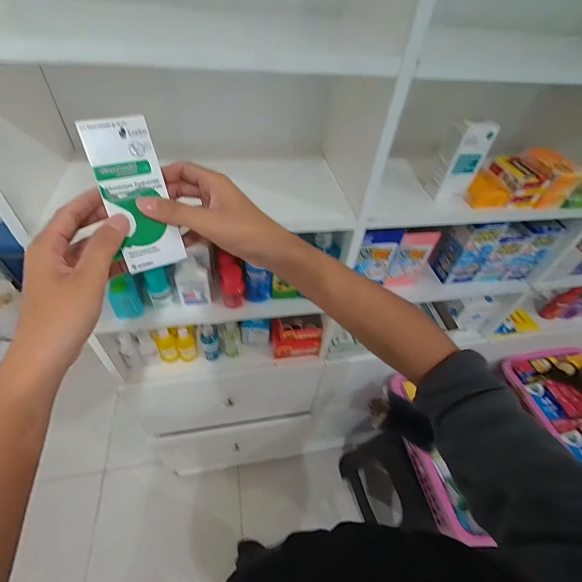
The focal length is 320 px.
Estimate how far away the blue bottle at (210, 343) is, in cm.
77.9
